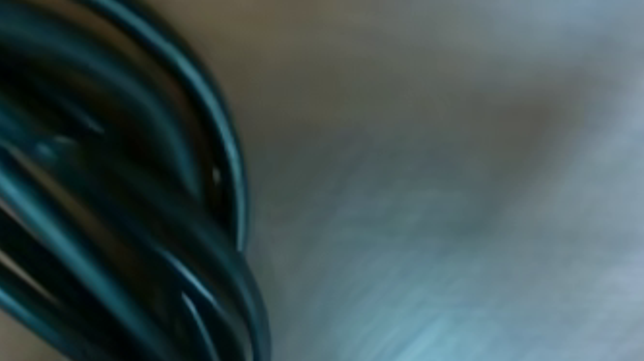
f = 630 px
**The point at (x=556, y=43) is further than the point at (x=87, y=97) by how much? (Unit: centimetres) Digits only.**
2.7

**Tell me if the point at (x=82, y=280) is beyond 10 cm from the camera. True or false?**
False

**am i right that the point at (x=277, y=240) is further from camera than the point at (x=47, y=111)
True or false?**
True

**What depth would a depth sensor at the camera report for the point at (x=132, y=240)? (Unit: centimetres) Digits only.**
7.0

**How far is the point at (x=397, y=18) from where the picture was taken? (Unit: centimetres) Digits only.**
8.0

